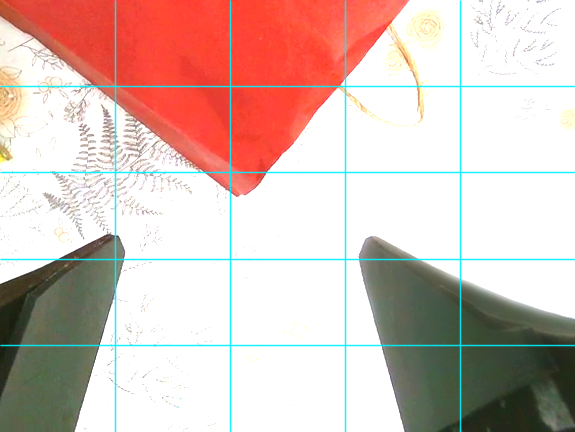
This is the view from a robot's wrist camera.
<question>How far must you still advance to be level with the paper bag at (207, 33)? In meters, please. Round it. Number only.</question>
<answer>0.09</answer>
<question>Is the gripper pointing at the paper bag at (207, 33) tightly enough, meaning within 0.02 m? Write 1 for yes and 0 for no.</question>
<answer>0</answer>
